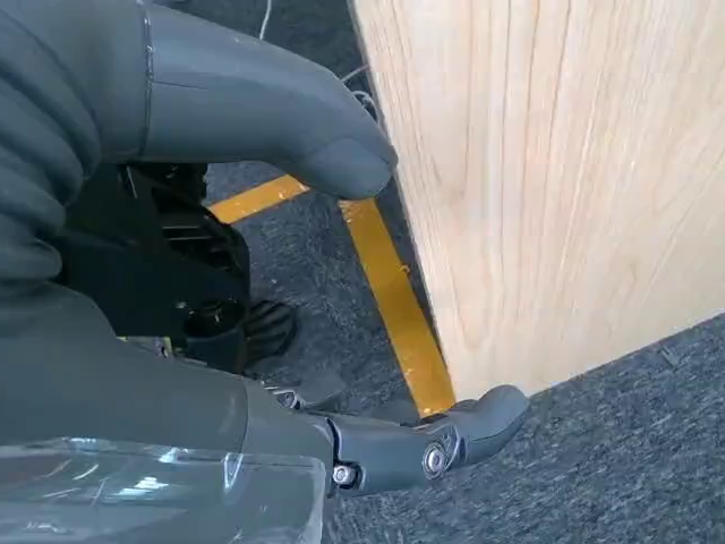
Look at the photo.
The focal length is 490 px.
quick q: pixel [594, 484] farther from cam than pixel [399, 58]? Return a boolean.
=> True
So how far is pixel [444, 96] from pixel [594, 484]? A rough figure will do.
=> 24 inches.
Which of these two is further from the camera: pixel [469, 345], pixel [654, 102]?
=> Pixel [469, 345].
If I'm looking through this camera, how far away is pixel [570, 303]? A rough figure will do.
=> 18 inches.
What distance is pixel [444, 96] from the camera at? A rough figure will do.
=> 8 inches.
